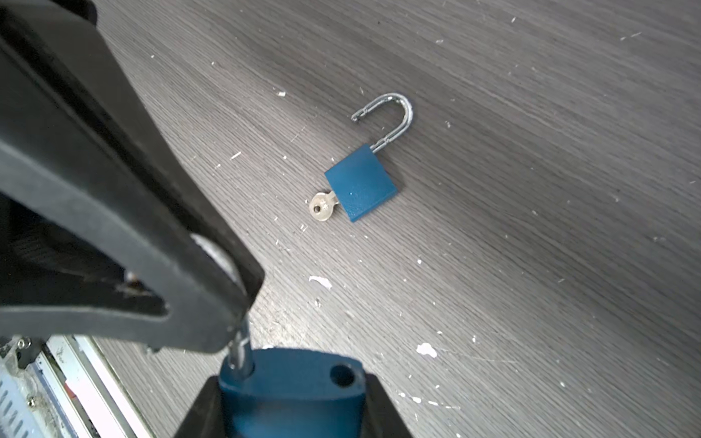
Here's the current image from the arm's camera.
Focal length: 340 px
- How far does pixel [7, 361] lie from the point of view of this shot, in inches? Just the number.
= 10.7
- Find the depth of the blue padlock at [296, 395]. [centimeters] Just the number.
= 8.2
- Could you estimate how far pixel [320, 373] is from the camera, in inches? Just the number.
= 3.5
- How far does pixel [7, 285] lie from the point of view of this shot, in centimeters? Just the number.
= 6.7
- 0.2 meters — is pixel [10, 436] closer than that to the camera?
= Nope.
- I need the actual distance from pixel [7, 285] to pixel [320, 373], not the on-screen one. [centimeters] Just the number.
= 7.8
